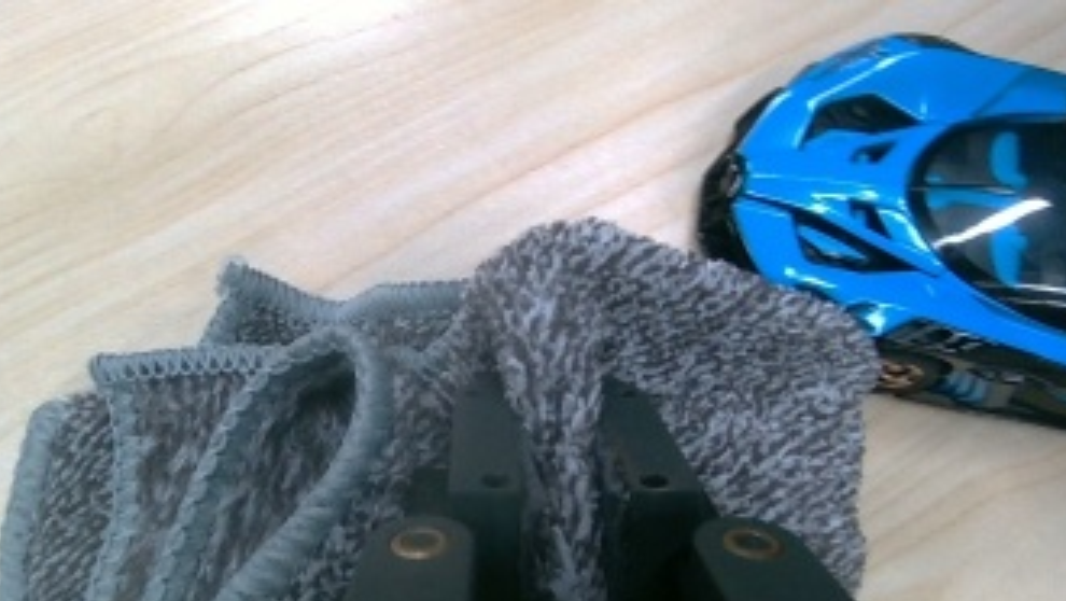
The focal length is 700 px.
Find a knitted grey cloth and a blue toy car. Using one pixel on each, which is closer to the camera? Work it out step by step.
Knitted grey cloth: at (214, 476), depth ≈ 9.1 cm
Blue toy car: at (931, 185), depth ≈ 12.6 cm
Comparison: 9.1 < 12.6
Answer: knitted grey cloth
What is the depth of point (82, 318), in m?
0.136
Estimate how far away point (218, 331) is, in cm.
11.1
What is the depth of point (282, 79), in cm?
15.4
